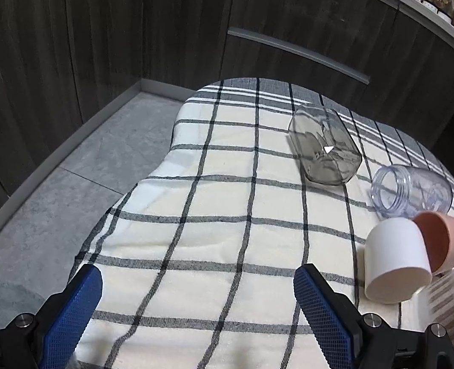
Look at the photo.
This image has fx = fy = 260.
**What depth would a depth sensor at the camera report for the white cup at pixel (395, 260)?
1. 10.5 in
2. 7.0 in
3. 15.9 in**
2

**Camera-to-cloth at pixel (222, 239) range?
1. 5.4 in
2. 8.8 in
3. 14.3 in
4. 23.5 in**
2

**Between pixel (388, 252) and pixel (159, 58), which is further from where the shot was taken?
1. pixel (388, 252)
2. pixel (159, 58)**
2

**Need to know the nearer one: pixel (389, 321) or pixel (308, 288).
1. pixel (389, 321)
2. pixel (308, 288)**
2

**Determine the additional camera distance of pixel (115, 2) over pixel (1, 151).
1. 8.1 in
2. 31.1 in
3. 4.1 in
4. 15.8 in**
1

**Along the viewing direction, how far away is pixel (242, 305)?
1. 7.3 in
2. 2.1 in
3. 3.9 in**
1

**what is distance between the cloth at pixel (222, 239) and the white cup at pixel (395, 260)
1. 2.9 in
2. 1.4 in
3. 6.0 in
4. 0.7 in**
3

